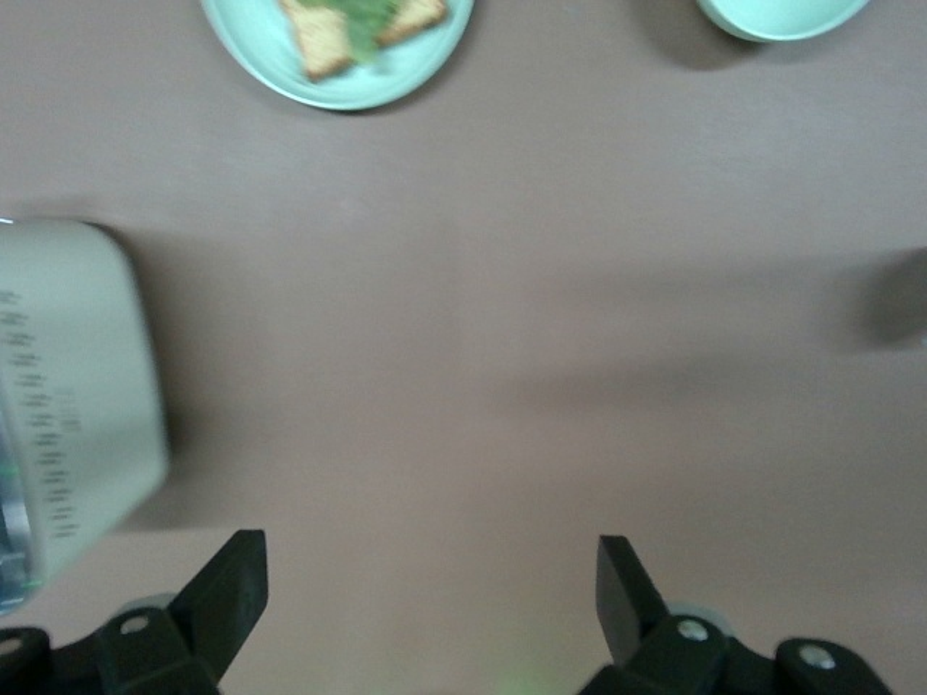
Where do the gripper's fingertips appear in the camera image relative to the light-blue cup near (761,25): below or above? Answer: below
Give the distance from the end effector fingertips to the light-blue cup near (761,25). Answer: roughly 44.6 cm
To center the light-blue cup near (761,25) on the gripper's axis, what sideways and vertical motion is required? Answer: right by 22.3 cm / up by 27.9 cm
